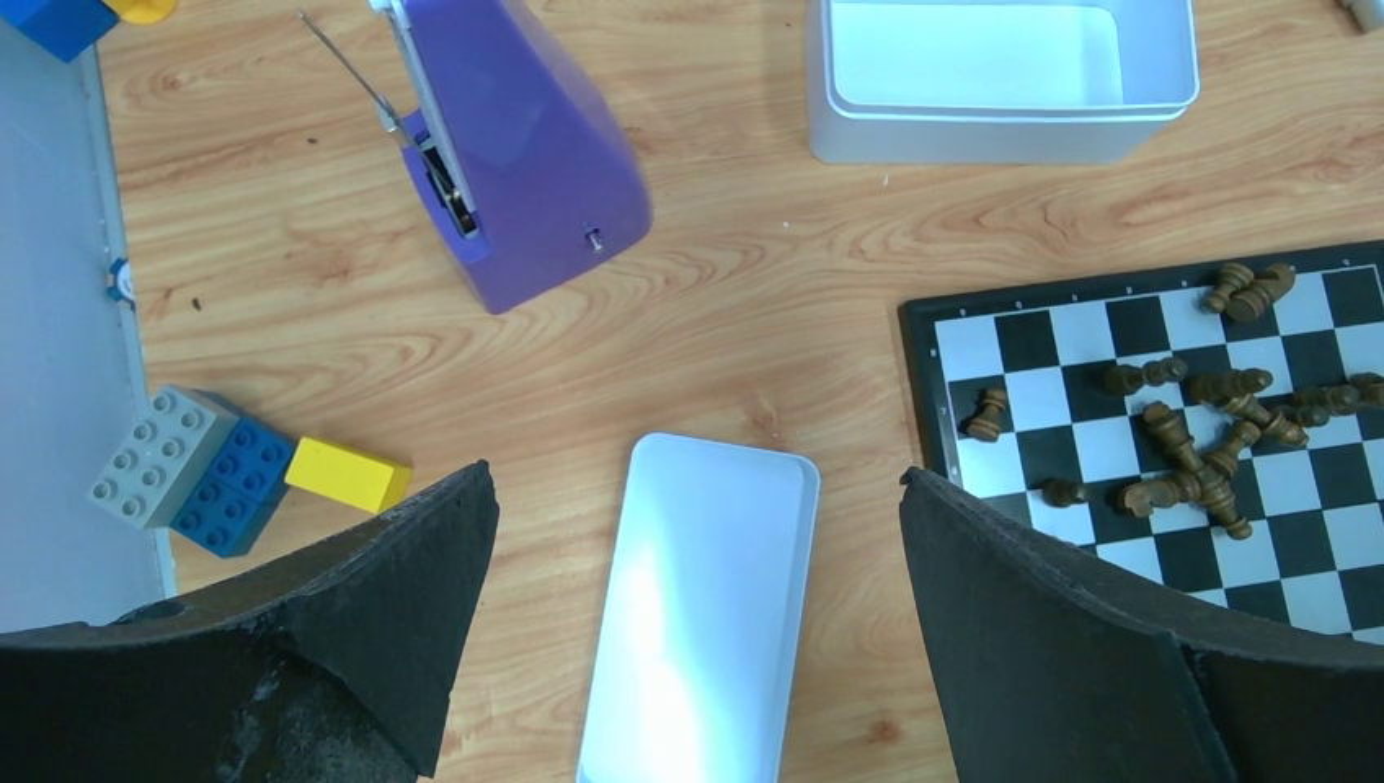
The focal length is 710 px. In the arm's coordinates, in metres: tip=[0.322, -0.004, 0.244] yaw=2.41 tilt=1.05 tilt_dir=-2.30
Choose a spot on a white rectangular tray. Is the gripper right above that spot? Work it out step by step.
White rectangular tray: pixel (718, 514)
Going straight down, the gripper lands at: (699, 499)
Error right in the picture ≈ 0.010 m
Error up in the picture ≈ -0.008 m
Picture right, in the arm's axes = (cos(yaw), sin(yaw)) = (cos(2.41), sin(2.41)) = (-0.744, 0.668)
Picture up, in the arm's axes = (-sin(yaw), cos(yaw)) = (-0.668, -0.744)
Move = error right × picture right + error up × picture up = 0.010 × (-0.744, 0.668) + (-0.008) × (-0.668, -0.744) = (-0.002, 0.013) m
Target = tip + move = (0.322, -0.004) + (-0.002, 0.013) = (0.320, 0.009) m
Distance to move = √((-0.002)² + 0.013²) = 0.013 m
Lined up (within 0.02 m)? 0.013 < 0.02, so yes
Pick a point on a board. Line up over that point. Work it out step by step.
Board: pixel (1030, 341)
Going straight down, the gripper lands at: (699, 499)
Error right in the picture ≈ 0.178 m
Error up in the picture ≈ 0.085 m
Picture right, in the arm's axes = (cos(yaw), sin(yaw)) = (cos(2.41), sin(2.41)) = (-0.744, 0.668)
Picture up, in the arm's axes = (-sin(yaw), cos(yaw)) = (-0.668, -0.744)
Move = error right × picture right + error up × picture up = 0.178 × (-0.744, 0.668) + 0.085 × (-0.668, -0.744) = (-0.189, 0.056) m
Target = tip + move = (0.322, -0.004) + (-0.189, 0.056) = (0.133, 0.052) m
Distance to move = √((-0.189)² + 0.056²) = 0.197 m
Lined up already (within 0.02 m)? 0.197 ≥ 0.02, so no
